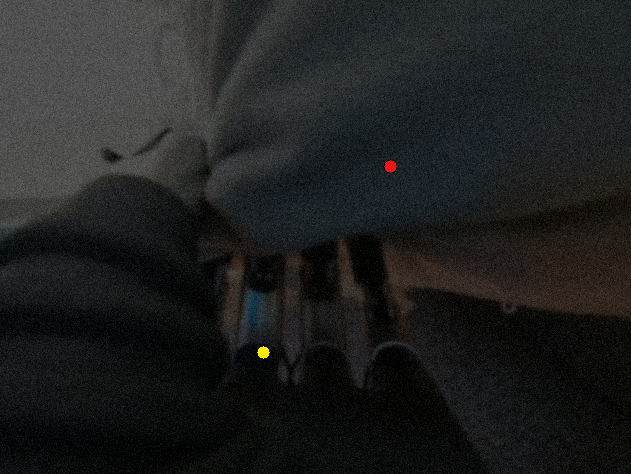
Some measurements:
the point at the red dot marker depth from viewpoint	0.072 metres
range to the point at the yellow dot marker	0.089 metres
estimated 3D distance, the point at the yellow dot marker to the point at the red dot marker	0.055 metres
